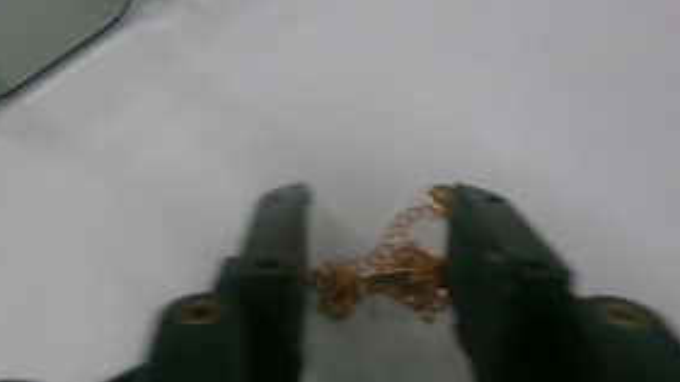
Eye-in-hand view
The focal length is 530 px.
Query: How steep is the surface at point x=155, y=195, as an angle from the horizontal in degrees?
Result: approx. 0°
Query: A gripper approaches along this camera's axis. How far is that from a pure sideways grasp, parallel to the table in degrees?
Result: approx. 60°
